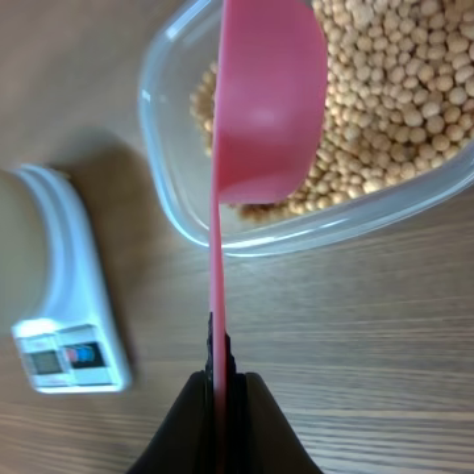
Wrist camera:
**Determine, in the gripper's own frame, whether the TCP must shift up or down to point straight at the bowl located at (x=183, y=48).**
For pointing at the bowl located at (x=183, y=48), the required vertical shift in the gripper frame is up.

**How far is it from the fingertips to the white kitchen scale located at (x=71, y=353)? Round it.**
The fingertips are 34 centimeters from the white kitchen scale located at (x=71, y=353).

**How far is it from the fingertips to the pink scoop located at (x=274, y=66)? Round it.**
The fingertips are 8 centimeters from the pink scoop located at (x=274, y=66).

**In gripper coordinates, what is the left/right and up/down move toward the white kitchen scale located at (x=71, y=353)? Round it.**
To center the white kitchen scale located at (x=71, y=353) on the tool axis, the gripper moves 14 centimeters to the left and 19 centimeters down.

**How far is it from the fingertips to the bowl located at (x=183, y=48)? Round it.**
The fingertips are 17 centimeters from the bowl located at (x=183, y=48).

